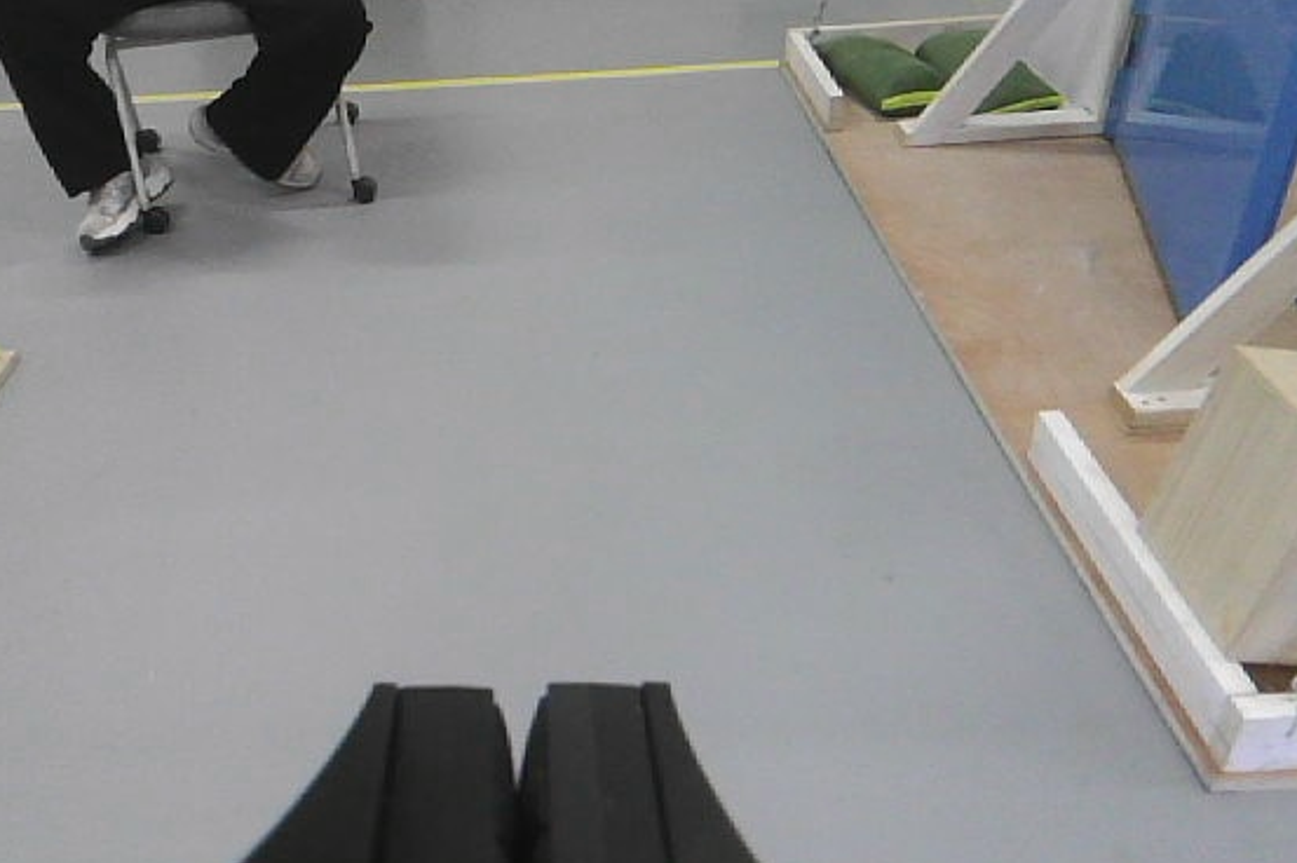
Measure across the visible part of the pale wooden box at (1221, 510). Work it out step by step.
True size ≈ 28.7 cm
Opposite edges: (1221, 369), (1221, 650)
Size in pixels = 650 − 369 = 281 px
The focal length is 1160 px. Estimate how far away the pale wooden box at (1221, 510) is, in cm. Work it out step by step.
Depth = focal length × true size ÷ size in pixels = 1160 × 28.7 ÷ 281 = 118.5 cm
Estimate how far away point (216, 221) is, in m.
2.510
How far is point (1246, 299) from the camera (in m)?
1.560
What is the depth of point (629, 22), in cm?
353.7
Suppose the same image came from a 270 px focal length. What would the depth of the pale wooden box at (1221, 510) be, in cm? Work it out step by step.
Depth = focal length × true size ÷ size in pixels = 270 × 28.7 ÷ 281 = 27.6 cm
